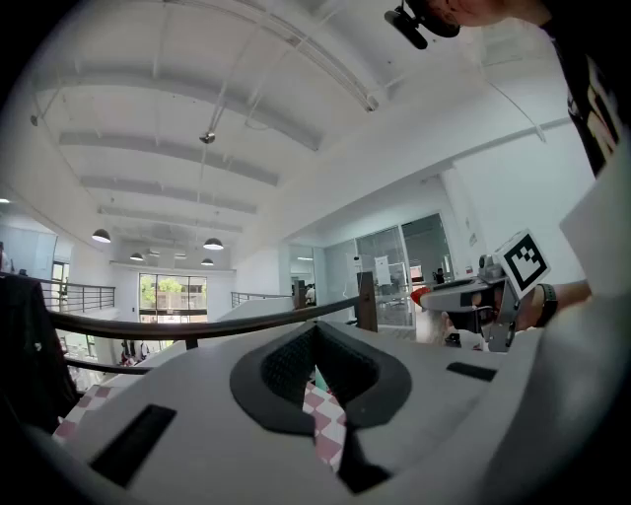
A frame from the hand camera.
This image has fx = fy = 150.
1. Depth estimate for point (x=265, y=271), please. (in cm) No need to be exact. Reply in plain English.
Point (x=265, y=271) sits 438 centimeters from the camera.
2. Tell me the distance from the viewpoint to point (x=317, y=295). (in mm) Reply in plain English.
Looking through the camera, point (x=317, y=295) is about 4597 millimeters away.
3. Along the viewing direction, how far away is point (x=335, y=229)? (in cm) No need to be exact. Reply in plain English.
The depth of point (x=335, y=229) is 470 centimeters.
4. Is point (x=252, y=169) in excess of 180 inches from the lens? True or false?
False.
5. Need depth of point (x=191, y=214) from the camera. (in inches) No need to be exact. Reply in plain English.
In this image, the depth of point (x=191, y=214) is roughly 167 inches.
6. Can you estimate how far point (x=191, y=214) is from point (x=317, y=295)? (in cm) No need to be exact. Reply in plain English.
The distance from point (x=317, y=295) to point (x=191, y=214) is 514 centimeters.
